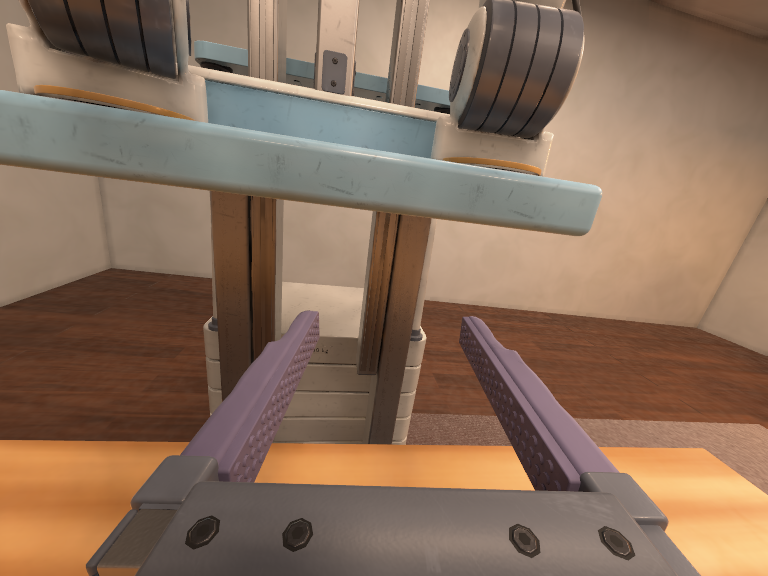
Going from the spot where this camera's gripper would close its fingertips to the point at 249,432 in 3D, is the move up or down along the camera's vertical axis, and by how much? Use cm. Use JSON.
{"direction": "down", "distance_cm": 1.7}

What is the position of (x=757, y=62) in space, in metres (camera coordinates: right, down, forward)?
(3.299, -1.992, 2.553)

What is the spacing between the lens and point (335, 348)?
0.68 m

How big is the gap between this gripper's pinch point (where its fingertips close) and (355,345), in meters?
0.54

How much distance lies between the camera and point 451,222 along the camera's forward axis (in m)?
2.68

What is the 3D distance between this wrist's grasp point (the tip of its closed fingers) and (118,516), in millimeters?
206

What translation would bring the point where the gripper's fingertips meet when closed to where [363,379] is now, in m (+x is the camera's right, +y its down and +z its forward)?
(-0.055, 0.205, 0.552)

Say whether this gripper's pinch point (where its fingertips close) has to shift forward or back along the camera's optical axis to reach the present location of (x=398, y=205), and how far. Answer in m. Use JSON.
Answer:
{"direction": "forward", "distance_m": 0.086}

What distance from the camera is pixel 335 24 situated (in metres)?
0.35

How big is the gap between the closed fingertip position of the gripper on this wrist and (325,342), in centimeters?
53.4

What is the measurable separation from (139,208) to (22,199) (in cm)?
64.4

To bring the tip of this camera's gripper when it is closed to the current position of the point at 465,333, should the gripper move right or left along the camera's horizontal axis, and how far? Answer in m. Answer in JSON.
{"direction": "right", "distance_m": 0.041}

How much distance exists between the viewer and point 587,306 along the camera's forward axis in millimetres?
3186

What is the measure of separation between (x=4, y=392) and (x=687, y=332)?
209.84 inches

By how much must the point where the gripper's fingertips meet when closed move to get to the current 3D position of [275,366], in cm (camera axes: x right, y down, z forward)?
(-4.4, 0.7, -5.8)

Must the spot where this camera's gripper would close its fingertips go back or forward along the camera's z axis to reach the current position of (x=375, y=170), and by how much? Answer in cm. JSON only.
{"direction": "forward", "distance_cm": 7.3}

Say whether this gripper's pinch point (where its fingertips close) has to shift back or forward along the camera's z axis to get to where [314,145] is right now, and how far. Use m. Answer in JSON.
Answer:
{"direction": "forward", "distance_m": 0.063}

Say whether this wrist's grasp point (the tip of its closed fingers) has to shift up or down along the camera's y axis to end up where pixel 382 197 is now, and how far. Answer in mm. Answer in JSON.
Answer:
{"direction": "up", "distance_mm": 100}

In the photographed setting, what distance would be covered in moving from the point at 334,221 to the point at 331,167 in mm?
2388

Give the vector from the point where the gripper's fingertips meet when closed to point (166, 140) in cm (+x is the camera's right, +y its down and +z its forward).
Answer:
(-16.5, -13.2, 4.8)
